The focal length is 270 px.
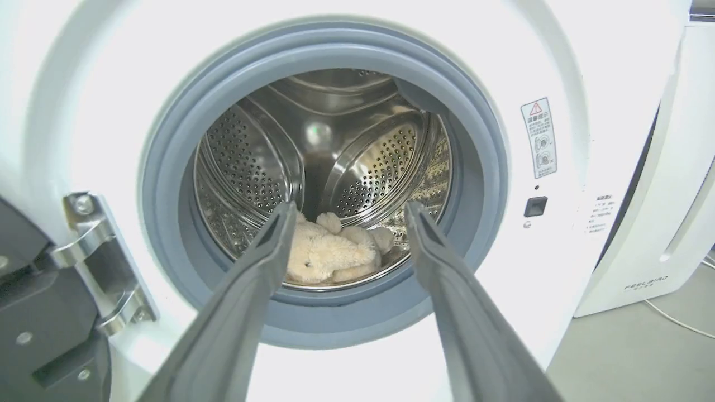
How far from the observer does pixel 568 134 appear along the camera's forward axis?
252mm

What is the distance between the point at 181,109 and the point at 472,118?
22.8 centimetres

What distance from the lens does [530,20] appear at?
7.93 inches

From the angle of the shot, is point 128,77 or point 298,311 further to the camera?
point 298,311

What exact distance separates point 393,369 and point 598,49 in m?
0.41

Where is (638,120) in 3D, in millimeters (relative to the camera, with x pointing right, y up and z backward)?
(267, 69, -242)

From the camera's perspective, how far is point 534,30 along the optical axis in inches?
8.09

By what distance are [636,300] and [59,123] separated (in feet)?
3.79

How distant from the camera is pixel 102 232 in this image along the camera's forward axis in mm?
215

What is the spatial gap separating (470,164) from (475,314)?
0.25 meters

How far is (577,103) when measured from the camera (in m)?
0.23

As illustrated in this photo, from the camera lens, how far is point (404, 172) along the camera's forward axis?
684mm

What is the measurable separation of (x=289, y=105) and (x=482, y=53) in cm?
43.1

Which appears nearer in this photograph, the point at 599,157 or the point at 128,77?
the point at 128,77

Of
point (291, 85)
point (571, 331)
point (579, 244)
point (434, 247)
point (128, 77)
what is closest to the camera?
point (434, 247)

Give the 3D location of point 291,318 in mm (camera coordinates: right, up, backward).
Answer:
(-77, -153, -334)

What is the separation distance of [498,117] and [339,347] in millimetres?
307

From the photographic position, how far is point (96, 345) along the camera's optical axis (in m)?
0.21

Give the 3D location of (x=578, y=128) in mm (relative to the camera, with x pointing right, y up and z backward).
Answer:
(206, 60, -244)

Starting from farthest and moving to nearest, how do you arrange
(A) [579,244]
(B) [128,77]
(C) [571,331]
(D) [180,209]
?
1. (C) [571,331]
2. (A) [579,244]
3. (D) [180,209]
4. (B) [128,77]

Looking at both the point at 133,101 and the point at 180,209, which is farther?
the point at 180,209

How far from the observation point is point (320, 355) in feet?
1.10

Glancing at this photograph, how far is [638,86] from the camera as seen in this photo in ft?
0.74
